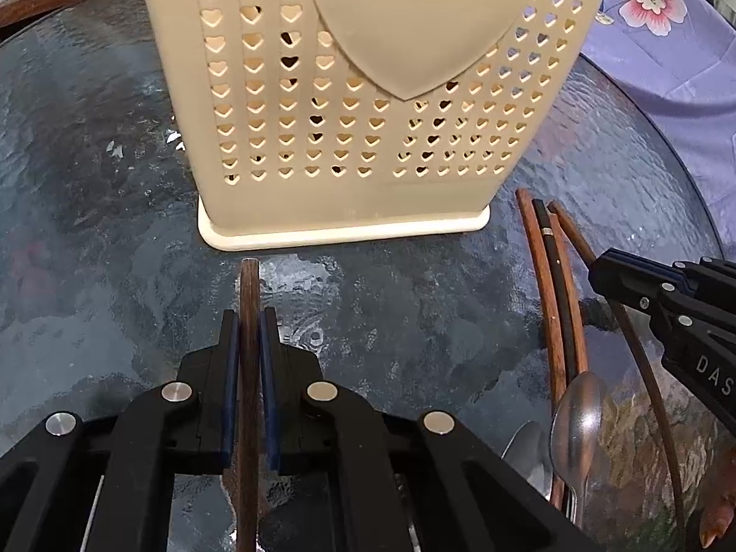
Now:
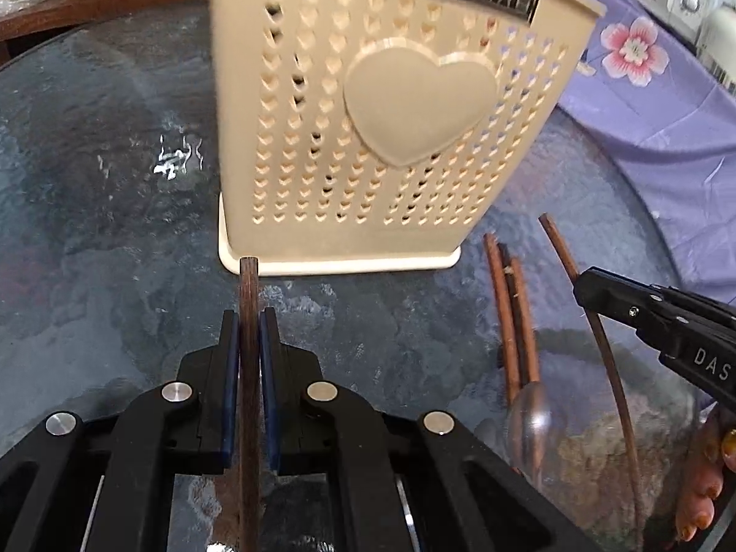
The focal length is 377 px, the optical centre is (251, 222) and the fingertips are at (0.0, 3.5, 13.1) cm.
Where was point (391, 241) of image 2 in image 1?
[406, 199]
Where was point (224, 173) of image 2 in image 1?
[180, 122]
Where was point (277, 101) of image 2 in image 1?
[223, 14]
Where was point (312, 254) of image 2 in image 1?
[308, 220]
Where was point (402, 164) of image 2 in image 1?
[409, 95]
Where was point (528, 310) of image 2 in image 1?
[572, 280]
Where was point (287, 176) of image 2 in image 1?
[259, 120]
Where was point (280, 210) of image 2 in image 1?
[259, 166]
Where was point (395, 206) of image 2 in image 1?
[407, 153]
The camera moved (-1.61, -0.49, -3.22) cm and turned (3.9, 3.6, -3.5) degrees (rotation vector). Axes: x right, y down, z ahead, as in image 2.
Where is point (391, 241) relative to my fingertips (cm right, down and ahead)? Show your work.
In image 1: (406, 199)
Lens distortion: small
With the camera's turn undone = (406, 199) rotated by (-3.9, -3.6, 3.5) degrees = (379, 233)
Shift in x = 379 - 391 = -12 px
Pixels from centre = 379 - 251 = 128 px
Depth = (focal length * move right - pixels from centre * move ahead) / shift = (377 * (-1.61) - 128 * (-3.22)) / (-12) = (-606.97 - (-412.16)) / (-12) = -194.81 / (-12) = 16.2 cm
Right of the camera ~ 6.3 cm
Down from the camera ~ 0.9 cm
From the fingertips = (right, down, depth) - fingertips = (6.3, 0.9, 16.2) - (0.0, 3.5, 13.1) = (6.3, -2.6, 3.1) cm
If I closed now, would that point be between the fingertips? no
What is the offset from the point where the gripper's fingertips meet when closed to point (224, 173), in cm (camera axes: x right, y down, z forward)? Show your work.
In image 1: (180, 122)
Lens distortion: small
With the camera's turn undone = (180, 122) rotated by (-3.9, -3.6, 3.5) degrees = (162, 143)
Shift in x = 162 - 224 = -62 px
Pixels from centre = 162 - 251 = -89 px
Depth = (focal length * move right - pixels from centre * move ahead) / shift = (377 * (-1.61) - (-89) * (-3.22)) / (-62) = (-606.97 - 286.58) / (-62) = -893.55 / (-62) = 14.4 cm
Right of the camera = (x - centre x) * depth / focal length = (224 - 251) * 14.4 / 377 = -1.0 cm
Down from the camera = (y - centre y) * depth / focal length = (173 - 222) * 14.4 / 377 = -1.9 cm
From the fingertips = (right, down, depth) - fingertips = (-1.0, -1.9, 14.4) - (0.0, 3.5, 13.1) = (-1.0, -5.4, 1.3) cm
If I closed now, would that point be between the fingertips? no
